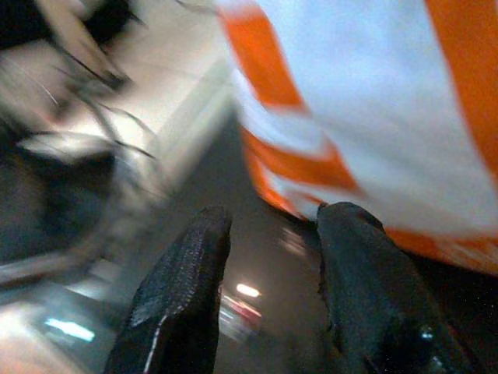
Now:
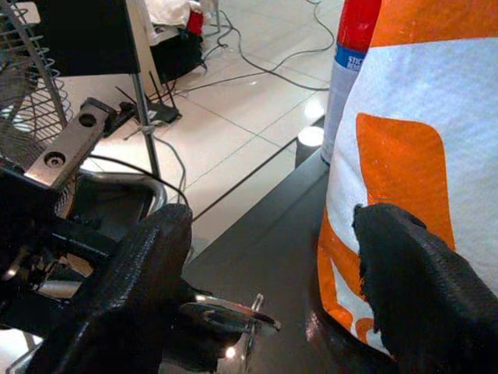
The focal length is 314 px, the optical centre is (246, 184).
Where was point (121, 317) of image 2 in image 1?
on the gripper
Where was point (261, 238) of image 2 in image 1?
[204, 161]
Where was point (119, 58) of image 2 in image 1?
[30, 27]
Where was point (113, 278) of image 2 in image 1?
on the gripper
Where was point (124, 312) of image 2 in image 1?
on the gripper
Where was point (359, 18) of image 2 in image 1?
out of view
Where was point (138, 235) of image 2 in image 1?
on the gripper
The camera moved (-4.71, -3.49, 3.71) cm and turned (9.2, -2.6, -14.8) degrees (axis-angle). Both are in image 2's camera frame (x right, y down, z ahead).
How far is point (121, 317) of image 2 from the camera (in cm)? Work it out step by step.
Same point in image 1: it moves with the camera, so can't triangulate
Depth by eye ≈ 5.9 cm
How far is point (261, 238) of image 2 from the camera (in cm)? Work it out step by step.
Same point in image 1: (204, 161)
Lens distortion: small
With the camera's turn undone = (204, 161) rotated by (-9.2, 2.6, 14.8) degrees = (219, 203)
Parallax in x = 219 − 261 = -42 px
Pixels from centre = 219 − 246 = -27 px
Depth = (focal length × move right − pixels from centre × move ahead) / parallax = (314 × (-4.71) − (-27) × 3.71) / (-42) = (-1478.94 − (-100.17)) / (-42) = -1378.77 / (-42) = 32.8 cm
